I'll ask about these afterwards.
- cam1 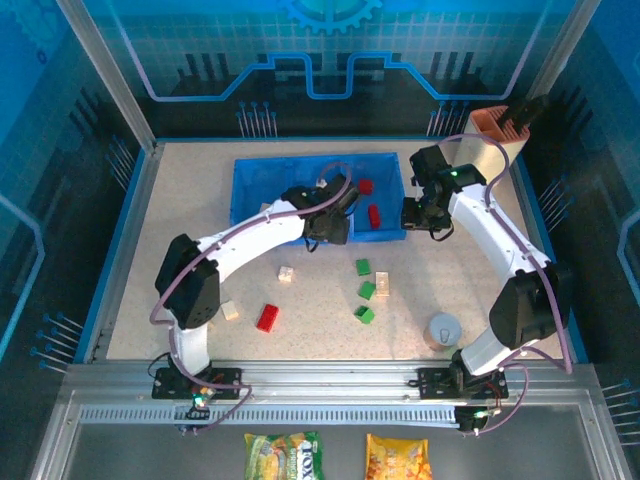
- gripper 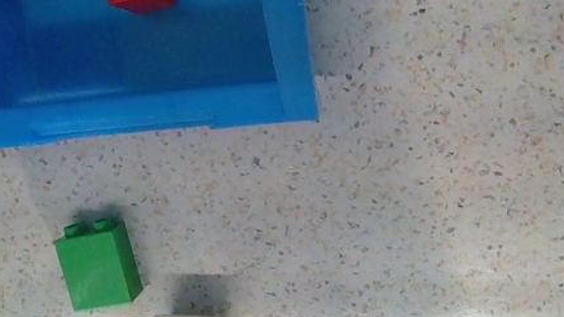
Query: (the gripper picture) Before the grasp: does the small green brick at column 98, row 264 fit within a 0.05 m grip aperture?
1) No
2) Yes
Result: 2
